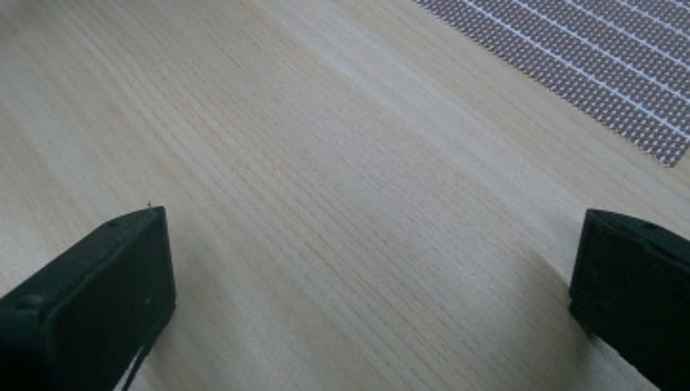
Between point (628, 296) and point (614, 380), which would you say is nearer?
point (628, 296)

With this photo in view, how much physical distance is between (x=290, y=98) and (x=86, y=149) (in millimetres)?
59

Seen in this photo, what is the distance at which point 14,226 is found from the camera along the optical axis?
4.04 inches

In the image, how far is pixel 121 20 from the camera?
0.441ft

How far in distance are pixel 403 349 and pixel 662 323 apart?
0.157ft

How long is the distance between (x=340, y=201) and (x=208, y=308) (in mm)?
41

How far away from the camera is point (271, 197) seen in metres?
0.107

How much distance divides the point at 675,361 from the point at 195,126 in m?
0.114

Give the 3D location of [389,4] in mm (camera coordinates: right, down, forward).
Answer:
(15, -64, 139)

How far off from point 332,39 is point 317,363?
9.6 centimetres

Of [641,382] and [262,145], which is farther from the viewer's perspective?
[262,145]

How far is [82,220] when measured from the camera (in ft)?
0.340

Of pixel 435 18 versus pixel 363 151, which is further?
pixel 435 18

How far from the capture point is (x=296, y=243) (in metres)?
0.102

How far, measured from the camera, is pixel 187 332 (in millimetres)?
93

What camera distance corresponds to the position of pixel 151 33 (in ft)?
0.433

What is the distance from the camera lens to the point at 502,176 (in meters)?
0.111

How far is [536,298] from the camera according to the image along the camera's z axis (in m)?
0.097

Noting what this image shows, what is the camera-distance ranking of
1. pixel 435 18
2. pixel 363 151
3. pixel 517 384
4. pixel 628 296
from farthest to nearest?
pixel 435 18
pixel 363 151
pixel 517 384
pixel 628 296

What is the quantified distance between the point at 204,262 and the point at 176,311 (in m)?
0.013

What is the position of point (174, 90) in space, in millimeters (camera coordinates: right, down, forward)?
(-51, -31, 122)

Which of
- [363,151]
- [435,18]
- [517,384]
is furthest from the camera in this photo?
[435,18]

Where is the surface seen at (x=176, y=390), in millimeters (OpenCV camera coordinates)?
(-36, 42, 87)
